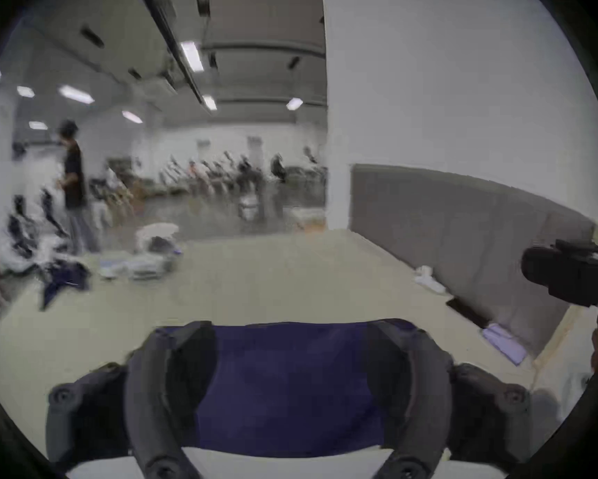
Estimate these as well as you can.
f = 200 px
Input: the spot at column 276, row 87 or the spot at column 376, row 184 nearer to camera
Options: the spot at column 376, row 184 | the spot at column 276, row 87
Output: the spot at column 376, row 184
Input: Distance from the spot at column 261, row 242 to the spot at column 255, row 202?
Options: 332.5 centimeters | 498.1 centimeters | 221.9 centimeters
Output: 221.9 centimeters
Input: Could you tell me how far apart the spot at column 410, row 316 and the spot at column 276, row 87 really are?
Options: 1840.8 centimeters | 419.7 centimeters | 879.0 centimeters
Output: 879.0 centimeters
